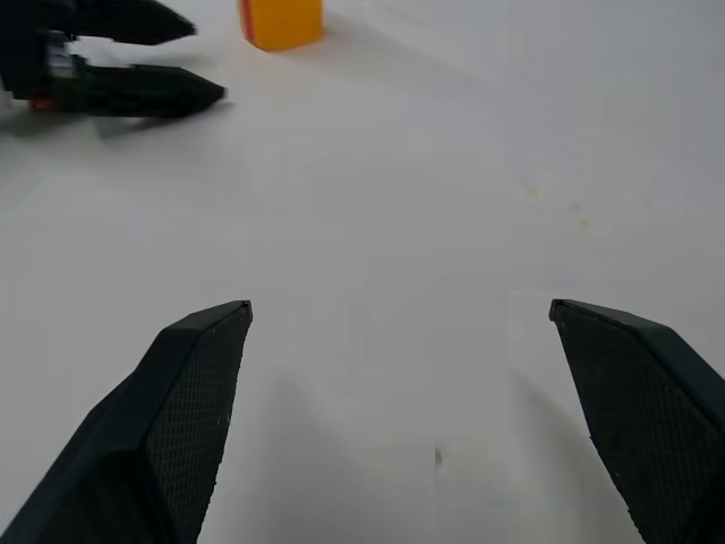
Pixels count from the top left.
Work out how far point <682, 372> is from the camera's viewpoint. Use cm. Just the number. 6.5
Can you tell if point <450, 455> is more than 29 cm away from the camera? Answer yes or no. No
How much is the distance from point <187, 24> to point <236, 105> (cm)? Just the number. 7.7
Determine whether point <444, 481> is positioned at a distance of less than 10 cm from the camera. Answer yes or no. No
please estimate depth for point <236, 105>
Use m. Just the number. 0.276
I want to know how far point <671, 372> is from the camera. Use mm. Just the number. 65
